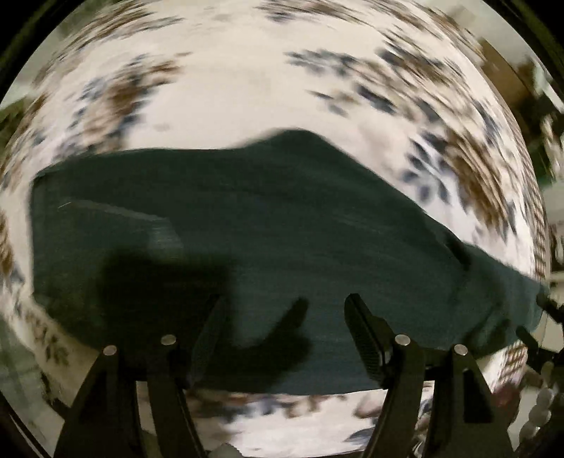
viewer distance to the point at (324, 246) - 0.153 m
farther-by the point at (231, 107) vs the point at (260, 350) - 0.036 m
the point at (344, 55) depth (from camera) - 0.197 m
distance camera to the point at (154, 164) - 0.134 m
